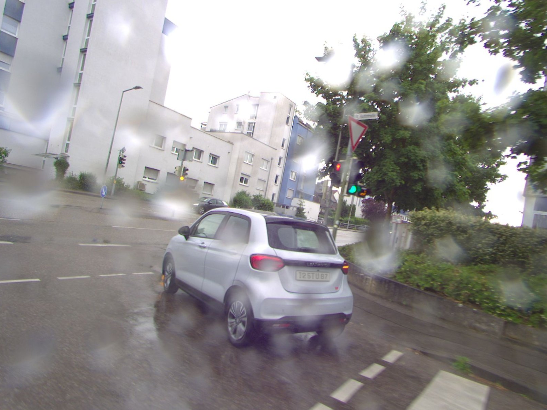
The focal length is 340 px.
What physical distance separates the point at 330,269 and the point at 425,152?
422 inches

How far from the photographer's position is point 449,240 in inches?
332

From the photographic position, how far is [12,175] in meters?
25.4

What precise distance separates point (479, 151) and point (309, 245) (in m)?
6.68

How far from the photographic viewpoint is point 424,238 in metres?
9.04

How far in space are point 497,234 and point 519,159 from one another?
1688 mm

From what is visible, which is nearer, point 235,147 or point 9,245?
point 9,245

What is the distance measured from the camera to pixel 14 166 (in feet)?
93.7

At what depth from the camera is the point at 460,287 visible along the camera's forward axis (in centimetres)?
662

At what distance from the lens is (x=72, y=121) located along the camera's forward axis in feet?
92.2

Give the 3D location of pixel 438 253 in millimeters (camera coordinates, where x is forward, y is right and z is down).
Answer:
(8636, 4281, 1199)

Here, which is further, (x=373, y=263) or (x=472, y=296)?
(x=373, y=263)

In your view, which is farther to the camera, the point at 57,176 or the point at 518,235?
the point at 57,176

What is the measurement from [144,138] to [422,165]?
2724 centimetres

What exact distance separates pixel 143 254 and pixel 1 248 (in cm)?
301

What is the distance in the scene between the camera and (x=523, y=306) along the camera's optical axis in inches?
228

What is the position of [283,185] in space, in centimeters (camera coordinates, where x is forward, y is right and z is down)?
(5220, 153, -294)

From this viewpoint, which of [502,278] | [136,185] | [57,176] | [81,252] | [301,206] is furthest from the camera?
[301,206]

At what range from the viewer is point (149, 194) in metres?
34.3

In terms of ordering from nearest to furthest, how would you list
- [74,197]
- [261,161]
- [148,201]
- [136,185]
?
1. [74,197]
2. [148,201]
3. [136,185]
4. [261,161]

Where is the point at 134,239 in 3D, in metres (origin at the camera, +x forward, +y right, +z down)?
(11.63, -4.73, 1.15)

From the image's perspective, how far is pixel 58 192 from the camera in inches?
921

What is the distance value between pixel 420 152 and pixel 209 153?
3043cm
